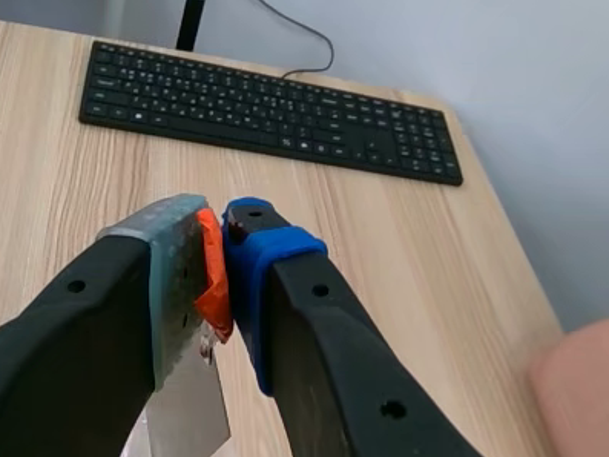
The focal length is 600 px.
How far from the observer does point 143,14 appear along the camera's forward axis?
0.958 meters

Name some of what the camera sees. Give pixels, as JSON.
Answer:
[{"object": "orange tag", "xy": [212, 278]}]

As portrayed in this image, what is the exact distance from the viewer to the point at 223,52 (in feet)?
3.058

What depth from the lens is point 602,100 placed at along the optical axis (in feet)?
2.247

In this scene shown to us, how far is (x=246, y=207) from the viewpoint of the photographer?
12.1cm

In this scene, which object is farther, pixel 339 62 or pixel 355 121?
pixel 339 62

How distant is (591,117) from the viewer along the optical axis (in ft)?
2.297

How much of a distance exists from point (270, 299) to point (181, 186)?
45.7 cm

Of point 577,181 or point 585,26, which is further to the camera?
point 577,181

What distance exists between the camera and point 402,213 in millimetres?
619

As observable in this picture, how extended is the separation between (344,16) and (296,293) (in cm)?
76.8

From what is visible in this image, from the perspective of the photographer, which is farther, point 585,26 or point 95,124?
point 585,26

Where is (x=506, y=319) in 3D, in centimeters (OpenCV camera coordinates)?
(18.8, 8.5, 57.3)

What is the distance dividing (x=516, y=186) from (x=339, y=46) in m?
0.301

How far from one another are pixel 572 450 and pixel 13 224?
18.29 inches

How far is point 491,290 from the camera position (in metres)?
0.591

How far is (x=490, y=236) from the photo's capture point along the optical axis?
641mm

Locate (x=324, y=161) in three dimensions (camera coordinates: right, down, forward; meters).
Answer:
(0.020, -0.070, 0.625)
